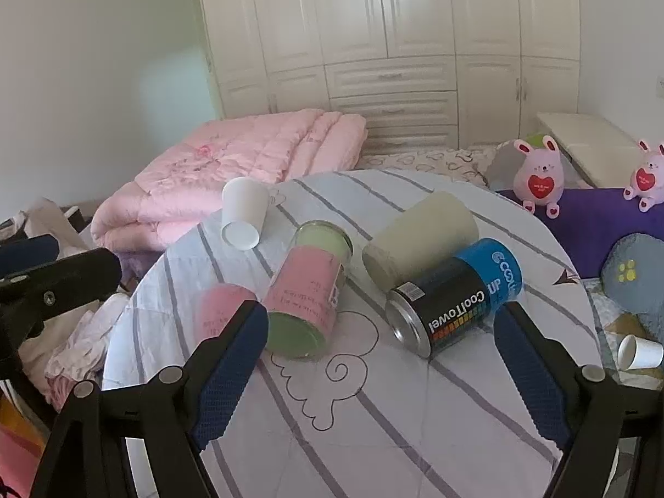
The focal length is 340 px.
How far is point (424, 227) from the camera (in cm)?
32.5
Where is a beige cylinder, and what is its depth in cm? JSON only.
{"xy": [439, 225], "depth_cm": 32.5}
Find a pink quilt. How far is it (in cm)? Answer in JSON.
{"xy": [179, 189], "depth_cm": 97.7}
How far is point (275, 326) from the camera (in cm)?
25.8
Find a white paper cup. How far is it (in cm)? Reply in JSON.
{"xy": [246, 199], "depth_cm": 43.2}
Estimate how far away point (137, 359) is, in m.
0.27
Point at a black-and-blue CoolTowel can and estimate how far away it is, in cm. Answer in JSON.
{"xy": [429, 312], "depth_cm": 24.5}
